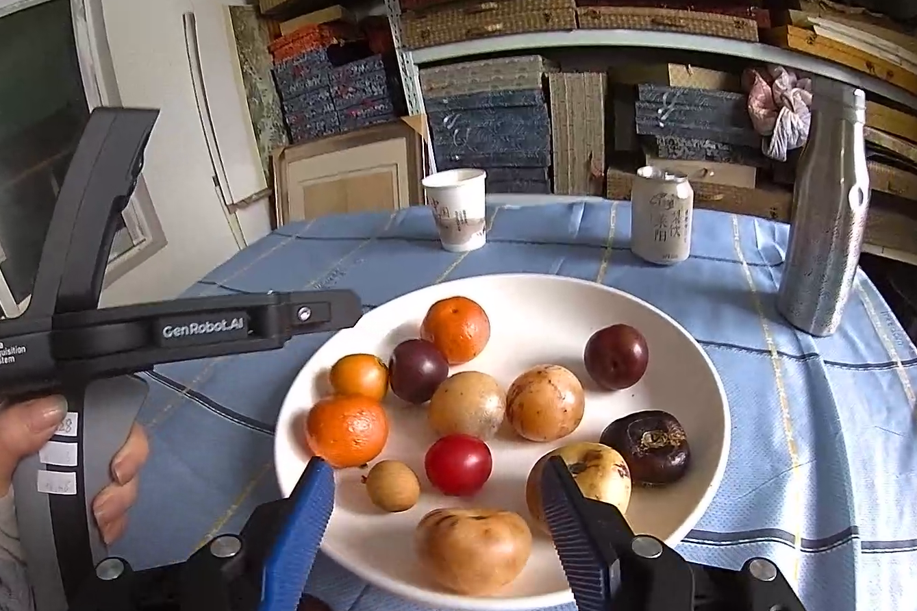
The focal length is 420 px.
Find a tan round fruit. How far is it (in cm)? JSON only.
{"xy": [544, 405], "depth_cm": 20.9}
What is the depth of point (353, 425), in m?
0.21
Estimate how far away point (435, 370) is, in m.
0.25
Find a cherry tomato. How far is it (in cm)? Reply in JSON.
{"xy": [461, 460], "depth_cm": 19.3}
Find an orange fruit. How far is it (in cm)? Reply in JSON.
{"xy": [457, 325], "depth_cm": 26.8}
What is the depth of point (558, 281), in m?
0.31
